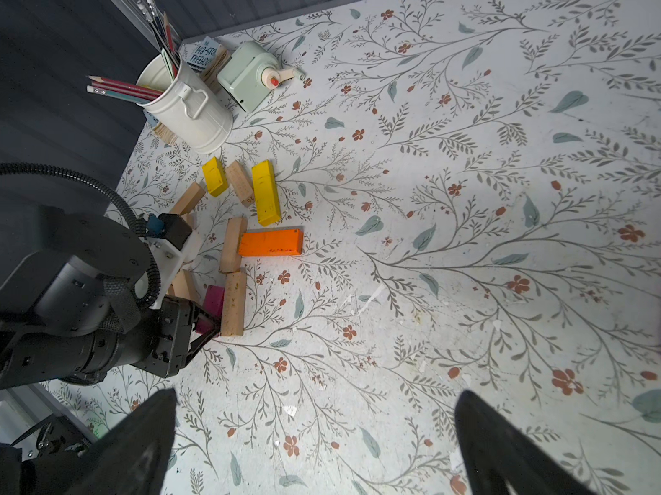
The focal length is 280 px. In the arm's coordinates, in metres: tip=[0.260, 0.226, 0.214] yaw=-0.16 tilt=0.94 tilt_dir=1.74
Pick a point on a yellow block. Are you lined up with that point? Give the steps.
Yellow block: at (269, 215)
Spot straight below the gripper: (404, 387)
Error right in the picture ≈ -0.152 m
Error up in the picture ≈ 0.193 m
Picture right, in the arm's axes = (cos(yaw), sin(yaw)) = (cos(-0.16), sin(-0.16)) = (0.987, -0.159)
Picture up, in the arm's axes = (-sin(yaw), cos(yaw)) = (0.159, 0.987)
Move = error right × picture right + error up × picture up = -0.152 × (0.987, -0.159) + 0.193 × (0.159, 0.987) = (-0.119, 0.215) m
New position = tip + move = (0.260, 0.226) + (-0.119, 0.215) = (0.141, 0.441) m
Distance to move = √((-0.119)² + 0.215²) = 0.246 m
Lined up (within 0.02 m)? 0.246 ≥ 0.02, so no
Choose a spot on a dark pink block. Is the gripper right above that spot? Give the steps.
Dark pink block: at (213, 297)
Spot straight below the gripper: (404, 387)
Error right in the picture ≈ -0.236 m
Error up in the picture ≈ 0.099 m
Picture right, in the arm's axes = (cos(yaw), sin(yaw)) = (cos(-0.16), sin(-0.16)) = (0.987, -0.159)
Picture up, in the arm's axes = (-sin(yaw), cos(yaw)) = (0.159, 0.987)
Move = error right × picture right + error up × picture up = -0.236 × (0.987, -0.159) + 0.099 × (0.159, 0.987) = (-0.217, 0.135) m
New position = tip + move = (0.260, 0.226) + (-0.217, 0.135) = (0.043, 0.361) m
Distance to move = √((-0.217)² + 0.135²) = 0.256 m
Lined up (within 0.02 m)? 0.256 ≥ 0.02, so no
